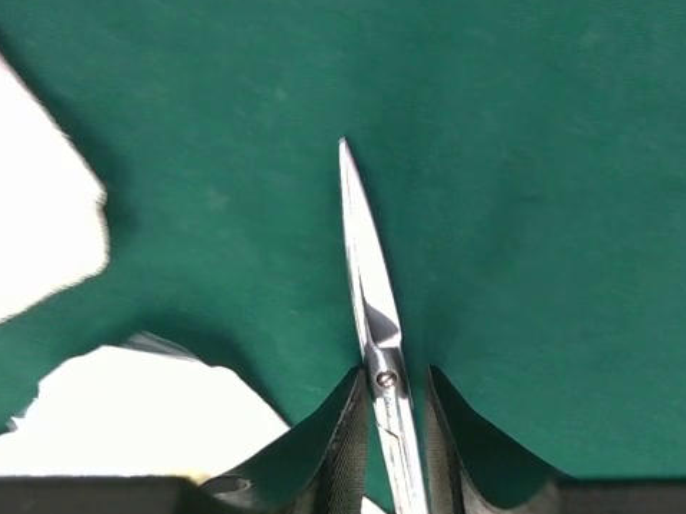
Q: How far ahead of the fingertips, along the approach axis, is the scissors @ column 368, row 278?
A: About 0.009 metres
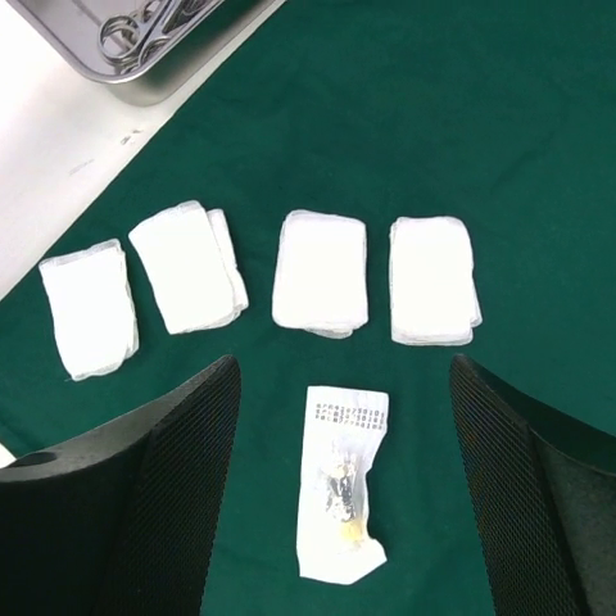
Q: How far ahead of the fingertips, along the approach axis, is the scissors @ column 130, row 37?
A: About 0.260 metres
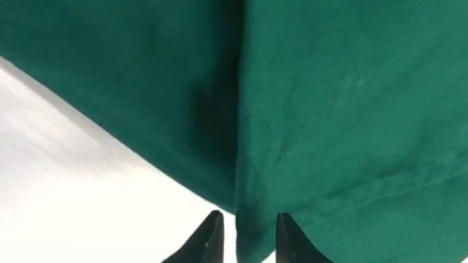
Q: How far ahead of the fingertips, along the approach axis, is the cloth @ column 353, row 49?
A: About 0.059 metres
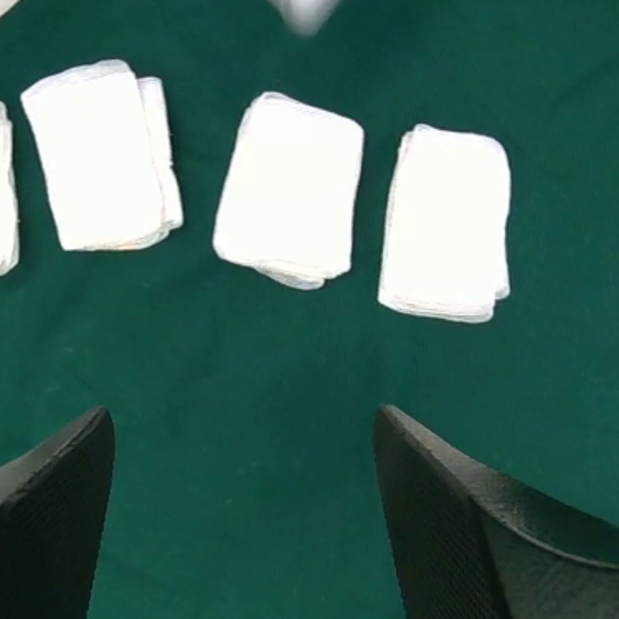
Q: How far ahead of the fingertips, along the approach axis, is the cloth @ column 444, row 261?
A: About 0.111 metres
